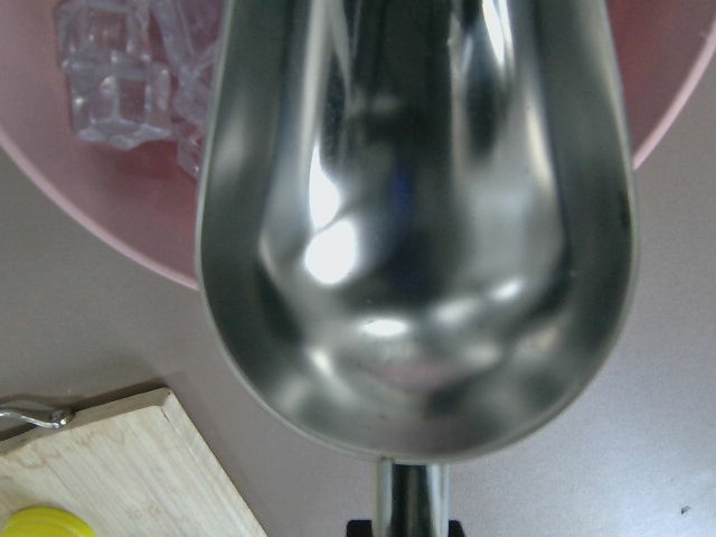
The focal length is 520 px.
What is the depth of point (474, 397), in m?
0.128
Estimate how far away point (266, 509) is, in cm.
33.9
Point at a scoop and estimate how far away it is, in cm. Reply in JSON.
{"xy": [416, 204], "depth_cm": 13.1}
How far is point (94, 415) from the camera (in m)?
0.290
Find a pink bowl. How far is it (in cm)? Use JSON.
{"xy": [132, 198], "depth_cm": 16.6}
